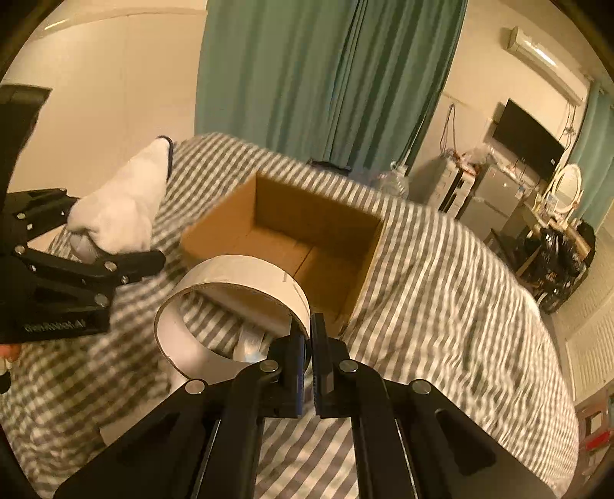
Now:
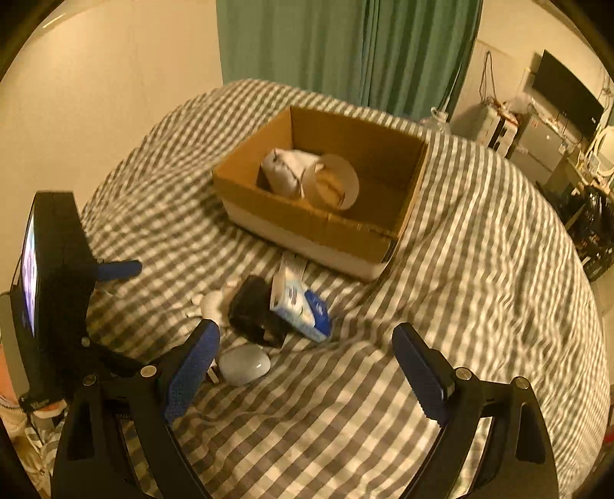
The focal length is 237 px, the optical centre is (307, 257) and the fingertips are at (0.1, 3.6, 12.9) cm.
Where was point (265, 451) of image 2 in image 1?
out of view
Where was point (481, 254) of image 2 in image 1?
[429, 320]
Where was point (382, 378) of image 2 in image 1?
[335, 439]
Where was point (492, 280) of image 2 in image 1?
[440, 344]
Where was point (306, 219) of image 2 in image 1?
[262, 300]
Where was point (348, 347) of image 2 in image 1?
[305, 412]
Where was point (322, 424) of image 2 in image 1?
[286, 478]
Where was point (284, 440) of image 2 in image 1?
[255, 492]
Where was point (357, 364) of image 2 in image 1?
[313, 428]
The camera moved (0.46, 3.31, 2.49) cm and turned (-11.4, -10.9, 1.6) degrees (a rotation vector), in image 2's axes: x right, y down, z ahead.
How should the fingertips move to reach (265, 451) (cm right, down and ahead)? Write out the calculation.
Match in image 1: out of view, so can't triangulate
Estimated depth ≈ 12.2 cm
Right of the camera ≈ -2.9 cm
Down from the camera ≈ 13.5 cm
From the fingertips = (right, down, depth) - fingertips = (-2.9, 13.5, 12.2) - (0.1, 3.6, 12.9) = (-3.0, 9.9, -0.7) cm
Is that point where the fingertips would close? no
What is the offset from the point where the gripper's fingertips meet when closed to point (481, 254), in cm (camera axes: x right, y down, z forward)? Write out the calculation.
Match in image 1: (429, 320)
Lens distortion: too large to triangulate
Estimated depth ≈ 25.2 cm
Right of the camera ≈ 23.0 cm
Down from the camera ≈ -0.5 cm
From the fingertips = (right, down, depth) - fingertips = (23.0, -0.5, 25.2) - (0.1, 3.6, 12.9) = (22.9, -4.1, 12.3) cm
Is that point where the fingertips would close? no
